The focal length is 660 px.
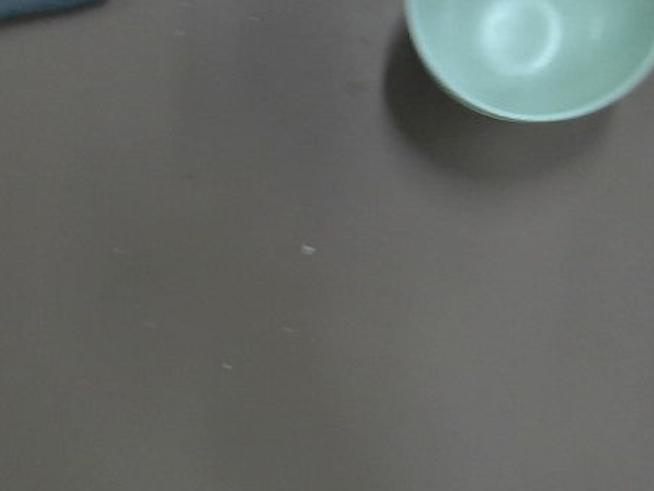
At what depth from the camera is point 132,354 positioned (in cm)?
39.5

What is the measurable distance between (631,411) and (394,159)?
198mm

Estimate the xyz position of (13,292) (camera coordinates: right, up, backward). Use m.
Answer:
(-0.192, -0.029, -0.398)

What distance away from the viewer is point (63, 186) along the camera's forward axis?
400 millimetres

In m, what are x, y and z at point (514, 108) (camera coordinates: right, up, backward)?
(0.101, 0.074, -0.359)

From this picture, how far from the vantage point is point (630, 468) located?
38.4cm

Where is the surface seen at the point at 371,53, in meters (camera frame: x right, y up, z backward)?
(0.026, 0.114, -0.394)

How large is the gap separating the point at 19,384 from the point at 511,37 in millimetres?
357

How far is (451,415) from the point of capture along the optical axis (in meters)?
0.388

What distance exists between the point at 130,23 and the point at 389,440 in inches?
11.64

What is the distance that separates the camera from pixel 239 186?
0.396 metres

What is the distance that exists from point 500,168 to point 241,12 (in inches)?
7.15

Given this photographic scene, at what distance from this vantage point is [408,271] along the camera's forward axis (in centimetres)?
39.1

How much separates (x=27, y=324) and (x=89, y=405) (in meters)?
0.062

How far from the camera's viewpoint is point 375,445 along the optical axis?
38.9 cm

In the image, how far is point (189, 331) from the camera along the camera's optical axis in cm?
39.4

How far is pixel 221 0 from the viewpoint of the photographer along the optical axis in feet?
1.312

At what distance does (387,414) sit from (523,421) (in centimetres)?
7.8
